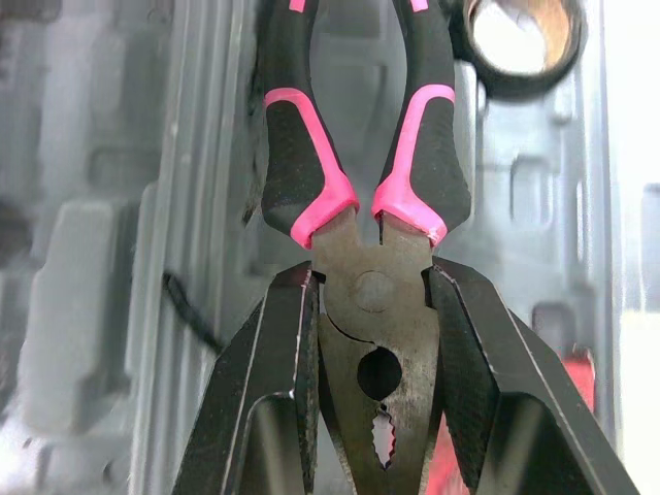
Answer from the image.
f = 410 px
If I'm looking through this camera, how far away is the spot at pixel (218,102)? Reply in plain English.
Around 12.2 cm.
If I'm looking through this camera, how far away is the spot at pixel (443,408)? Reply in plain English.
Around 7.9 cm.
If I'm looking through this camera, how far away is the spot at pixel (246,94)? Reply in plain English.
Around 12.2 cm.
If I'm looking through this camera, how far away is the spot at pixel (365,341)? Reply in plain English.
Around 8.1 cm.
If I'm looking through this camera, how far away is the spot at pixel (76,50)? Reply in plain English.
Around 12.4 cm.
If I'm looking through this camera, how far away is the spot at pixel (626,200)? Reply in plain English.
Around 13.6 cm.
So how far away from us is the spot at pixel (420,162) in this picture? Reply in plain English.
The depth is 9.4 cm.
